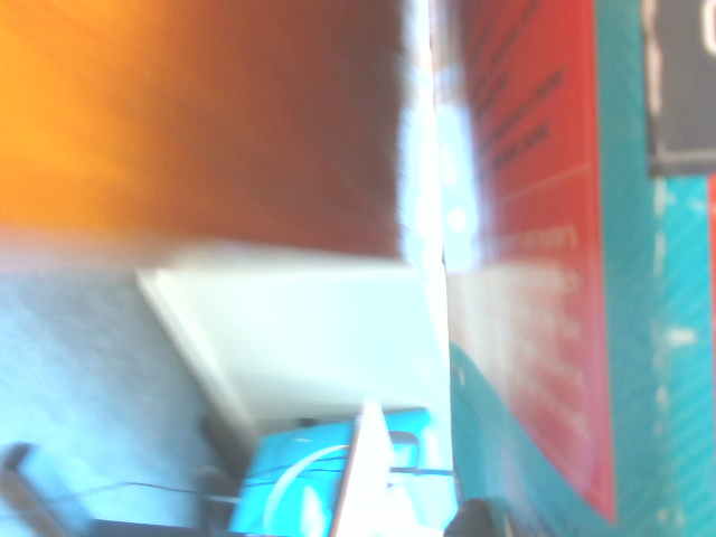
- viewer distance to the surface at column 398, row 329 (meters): 1.93
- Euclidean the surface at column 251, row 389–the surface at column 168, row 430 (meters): 0.34
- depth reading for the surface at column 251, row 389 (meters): 2.28
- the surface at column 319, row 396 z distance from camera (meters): 2.21
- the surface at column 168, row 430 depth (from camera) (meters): 2.01
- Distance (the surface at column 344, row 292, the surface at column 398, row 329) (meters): 0.19
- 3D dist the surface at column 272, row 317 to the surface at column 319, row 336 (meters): 0.15
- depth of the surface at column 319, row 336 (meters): 2.04
